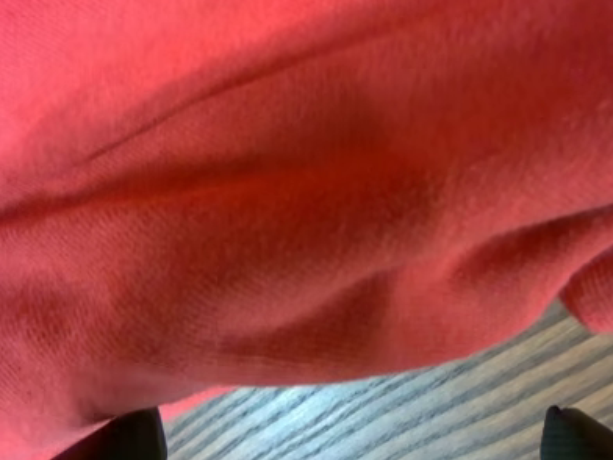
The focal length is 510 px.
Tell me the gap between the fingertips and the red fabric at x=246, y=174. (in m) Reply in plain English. The gap is 0.052 m.
